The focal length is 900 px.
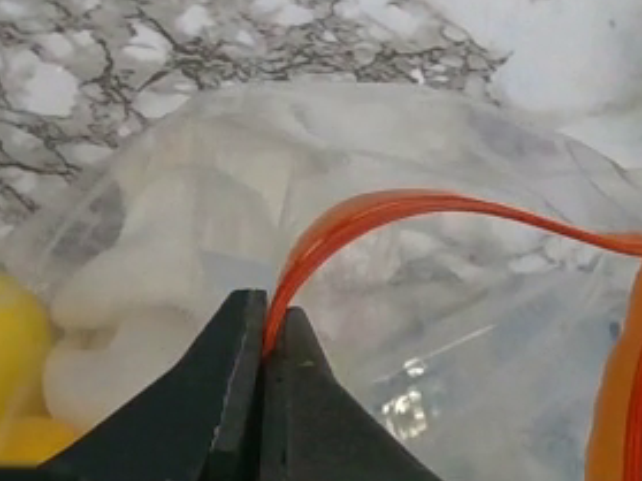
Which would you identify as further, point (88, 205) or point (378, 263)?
point (378, 263)

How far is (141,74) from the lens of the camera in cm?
36.5

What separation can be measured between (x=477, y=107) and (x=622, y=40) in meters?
0.111

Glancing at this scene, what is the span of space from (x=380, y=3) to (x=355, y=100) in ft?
0.160

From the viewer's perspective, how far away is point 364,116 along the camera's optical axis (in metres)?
0.412

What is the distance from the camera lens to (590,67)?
476 millimetres

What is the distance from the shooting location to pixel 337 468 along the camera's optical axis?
80mm

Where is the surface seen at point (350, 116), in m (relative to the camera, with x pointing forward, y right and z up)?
(0.409, 0.013, 0.057)

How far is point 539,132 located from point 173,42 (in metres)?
0.195

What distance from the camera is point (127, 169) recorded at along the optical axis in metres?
0.356

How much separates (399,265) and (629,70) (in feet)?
0.595

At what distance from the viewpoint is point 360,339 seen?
0.407 m

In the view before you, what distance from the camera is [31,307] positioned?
301 mm

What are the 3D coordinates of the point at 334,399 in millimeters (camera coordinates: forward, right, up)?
(99, 1, -17)

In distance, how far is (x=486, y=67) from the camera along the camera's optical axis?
0.445m

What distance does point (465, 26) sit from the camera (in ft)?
1.443

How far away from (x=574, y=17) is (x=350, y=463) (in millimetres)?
434

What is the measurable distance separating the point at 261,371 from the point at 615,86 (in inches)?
16.45

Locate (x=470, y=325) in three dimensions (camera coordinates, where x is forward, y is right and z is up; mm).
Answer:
(432, 71, -40)
